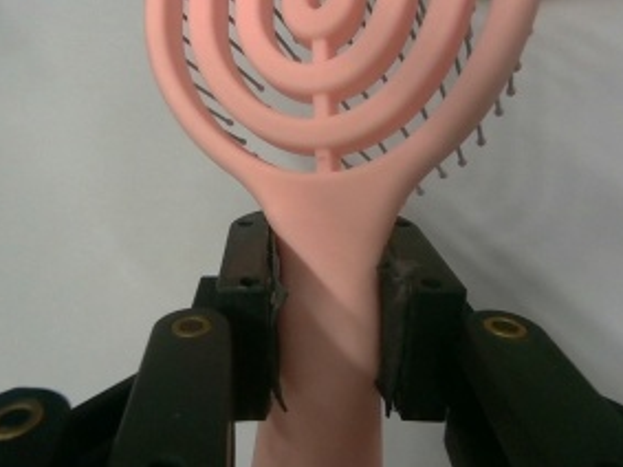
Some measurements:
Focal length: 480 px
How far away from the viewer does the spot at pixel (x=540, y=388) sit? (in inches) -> 2.4
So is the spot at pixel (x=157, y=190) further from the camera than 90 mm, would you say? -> Yes
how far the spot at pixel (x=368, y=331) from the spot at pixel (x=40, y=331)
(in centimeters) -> 16.0
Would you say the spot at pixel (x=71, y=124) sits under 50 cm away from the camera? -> Yes
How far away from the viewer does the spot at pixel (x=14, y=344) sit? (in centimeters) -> 18.5
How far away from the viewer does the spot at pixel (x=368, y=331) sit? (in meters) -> 0.081
